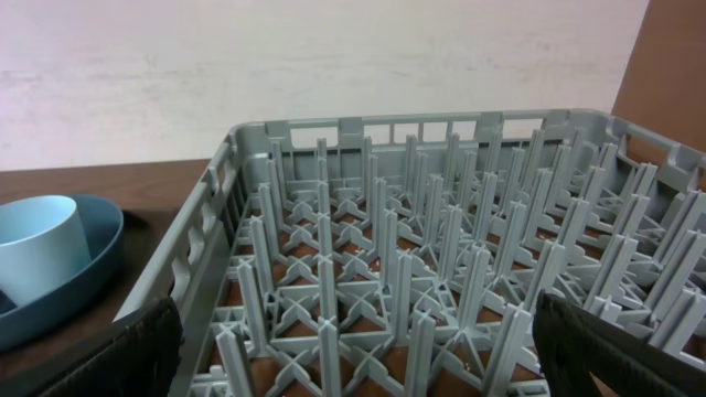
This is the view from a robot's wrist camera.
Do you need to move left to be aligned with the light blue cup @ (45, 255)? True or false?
True

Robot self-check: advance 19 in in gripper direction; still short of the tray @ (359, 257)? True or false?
False

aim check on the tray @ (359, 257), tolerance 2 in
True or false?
False

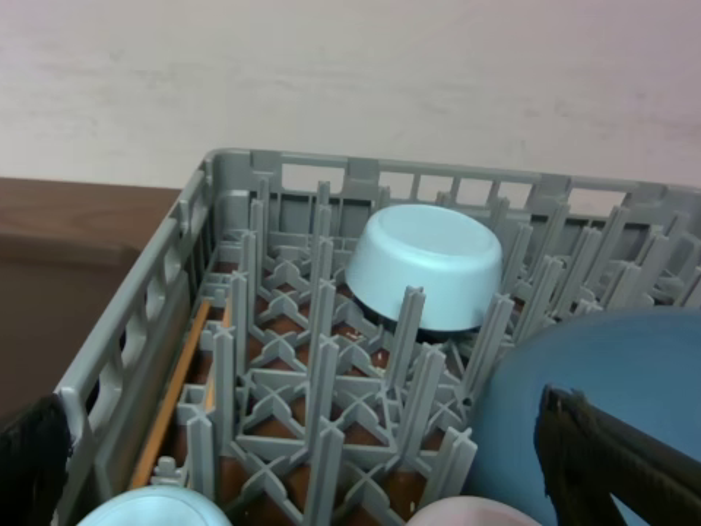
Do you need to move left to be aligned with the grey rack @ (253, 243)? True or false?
True

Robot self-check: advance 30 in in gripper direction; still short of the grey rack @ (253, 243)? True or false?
False

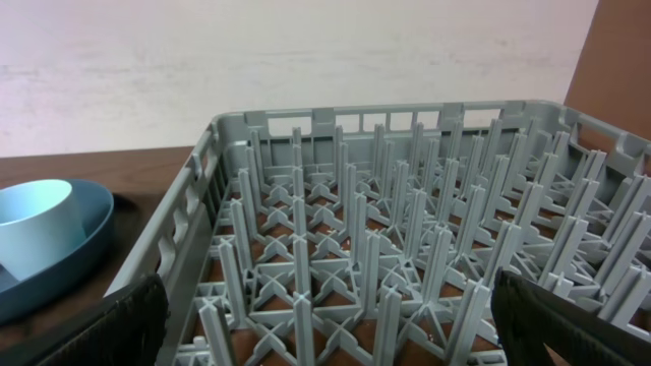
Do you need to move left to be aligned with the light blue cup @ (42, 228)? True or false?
True

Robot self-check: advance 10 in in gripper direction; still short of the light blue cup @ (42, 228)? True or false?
False

